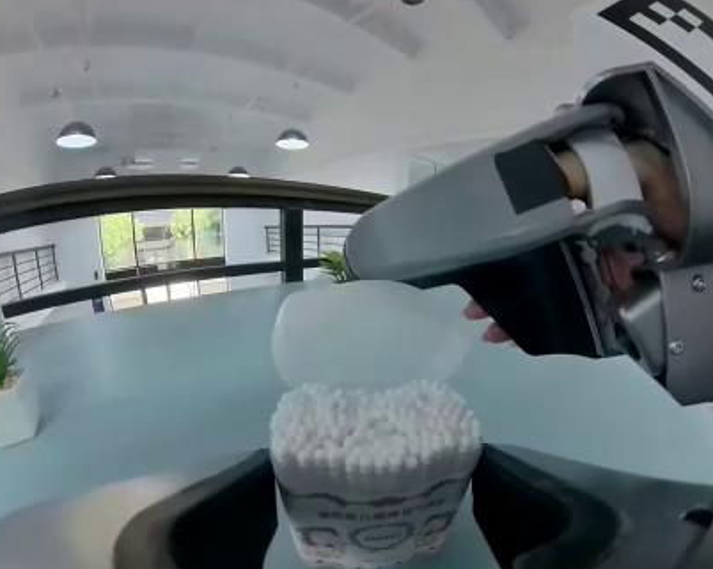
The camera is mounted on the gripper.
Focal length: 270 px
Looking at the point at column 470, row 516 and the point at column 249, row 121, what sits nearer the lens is the point at column 470, row 516.
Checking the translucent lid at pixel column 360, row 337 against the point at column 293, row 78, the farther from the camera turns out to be the point at column 293, row 78.
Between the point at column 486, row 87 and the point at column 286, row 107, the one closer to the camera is the point at column 486, row 87.
